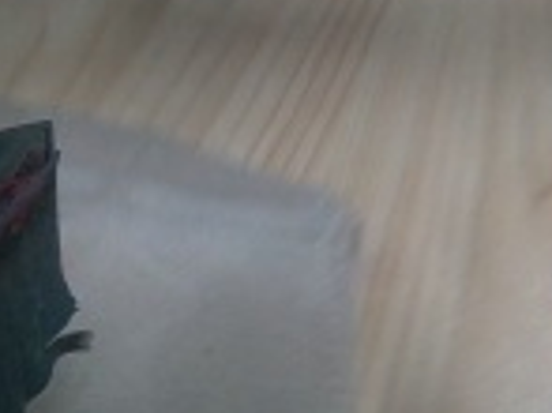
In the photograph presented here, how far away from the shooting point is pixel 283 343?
0.148 m

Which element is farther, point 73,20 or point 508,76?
point 73,20

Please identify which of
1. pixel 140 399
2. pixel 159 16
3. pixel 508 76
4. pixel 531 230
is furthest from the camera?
pixel 159 16

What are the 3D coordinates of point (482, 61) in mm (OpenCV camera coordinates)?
(48, -34, 190)

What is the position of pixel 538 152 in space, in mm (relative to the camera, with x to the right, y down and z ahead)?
(56, -12, 175)

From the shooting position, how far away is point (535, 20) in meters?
0.195

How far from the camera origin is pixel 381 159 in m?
0.179

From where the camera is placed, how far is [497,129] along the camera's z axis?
0.588ft

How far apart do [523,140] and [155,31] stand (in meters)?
0.095

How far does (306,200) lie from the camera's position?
0.173 m

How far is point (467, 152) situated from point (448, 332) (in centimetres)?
4.2

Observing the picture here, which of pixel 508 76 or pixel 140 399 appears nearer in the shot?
pixel 140 399

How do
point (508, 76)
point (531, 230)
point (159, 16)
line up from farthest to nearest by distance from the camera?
point (159, 16) → point (508, 76) → point (531, 230)

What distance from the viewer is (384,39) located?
19.8cm

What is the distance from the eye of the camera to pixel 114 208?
17.3 cm

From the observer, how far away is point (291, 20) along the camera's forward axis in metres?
0.204

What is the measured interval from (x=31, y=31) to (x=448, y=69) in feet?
0.360

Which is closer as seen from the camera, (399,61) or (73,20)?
(399,61)

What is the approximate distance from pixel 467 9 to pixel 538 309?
0.081 meters

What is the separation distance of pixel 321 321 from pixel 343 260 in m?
0.016

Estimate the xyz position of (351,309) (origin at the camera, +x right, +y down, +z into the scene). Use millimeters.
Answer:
(14, 20, 159)

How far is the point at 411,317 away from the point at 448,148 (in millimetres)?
41

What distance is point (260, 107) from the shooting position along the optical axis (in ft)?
0.625
